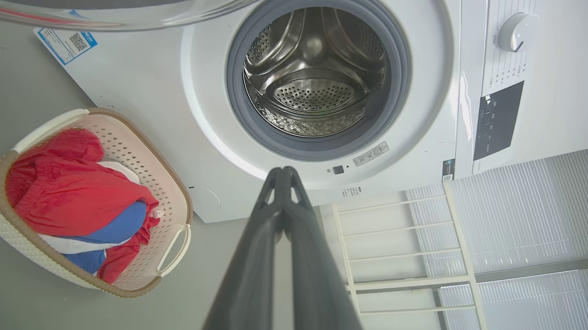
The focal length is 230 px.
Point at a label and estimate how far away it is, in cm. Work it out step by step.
Pixel: (380, 149)
Edge pixels: (355, 163), (387, 145)
Size in the image = √((387 − 355)² + (163 − 145)²) = 37 px
True size ≈ 8.1 cm
Distance from the camera = focal length × true size / size in the image = 230 × 8.1 / 37 = 50.4 cm
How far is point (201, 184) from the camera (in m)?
0.604
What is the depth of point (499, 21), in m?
0.329
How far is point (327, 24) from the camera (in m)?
0.687
